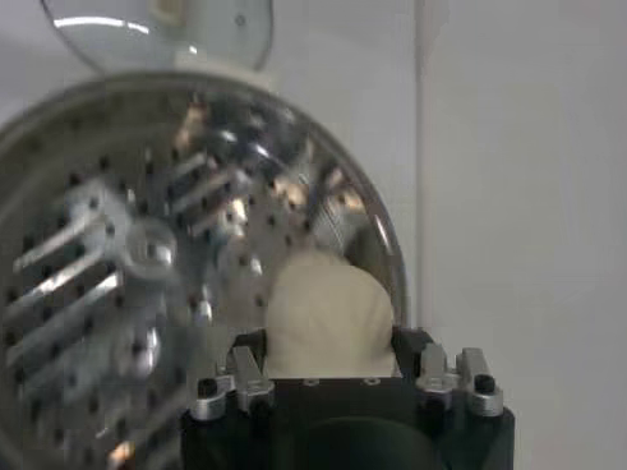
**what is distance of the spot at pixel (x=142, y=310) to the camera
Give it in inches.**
12.1

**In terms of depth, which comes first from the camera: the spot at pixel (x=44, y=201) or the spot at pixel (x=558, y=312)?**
spot at pixel (x=44, y=201)

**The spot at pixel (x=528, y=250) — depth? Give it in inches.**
18.4

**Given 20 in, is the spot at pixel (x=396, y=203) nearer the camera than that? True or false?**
False.

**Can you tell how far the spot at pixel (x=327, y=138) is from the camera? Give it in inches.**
12.9

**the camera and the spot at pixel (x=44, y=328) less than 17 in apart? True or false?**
True.

